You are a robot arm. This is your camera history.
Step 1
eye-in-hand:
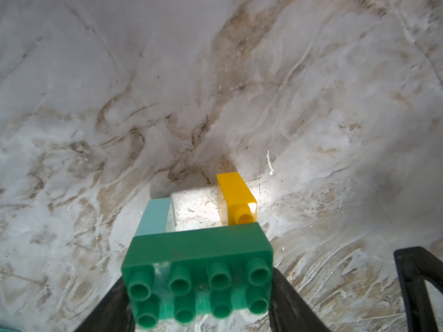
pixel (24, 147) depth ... 103 mm
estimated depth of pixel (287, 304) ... 72 mm
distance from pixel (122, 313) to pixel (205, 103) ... 106 mm
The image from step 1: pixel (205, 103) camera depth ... 114 mm
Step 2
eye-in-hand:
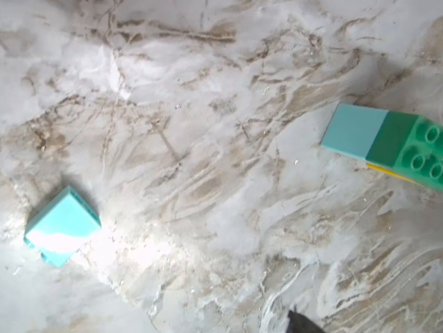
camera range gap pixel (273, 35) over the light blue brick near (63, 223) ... 48 mm
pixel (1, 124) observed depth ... 166 mm
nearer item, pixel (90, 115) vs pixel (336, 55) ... pixel (90, 115)
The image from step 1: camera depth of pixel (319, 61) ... 119 mm
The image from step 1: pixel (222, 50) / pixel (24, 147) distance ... 131 mm
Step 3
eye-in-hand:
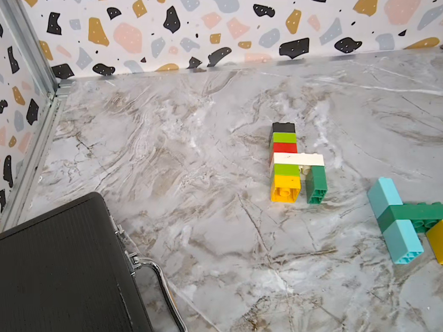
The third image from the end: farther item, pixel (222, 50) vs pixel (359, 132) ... pixel (359, 132)
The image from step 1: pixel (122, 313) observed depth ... 68 mm
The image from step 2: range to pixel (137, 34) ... 190 mm
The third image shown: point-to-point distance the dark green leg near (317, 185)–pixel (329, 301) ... 133 mm
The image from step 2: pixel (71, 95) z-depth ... 181 mm
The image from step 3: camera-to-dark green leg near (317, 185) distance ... 406 mm
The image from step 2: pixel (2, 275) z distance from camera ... 189 mm
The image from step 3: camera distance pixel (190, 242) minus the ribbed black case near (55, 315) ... 131 mm
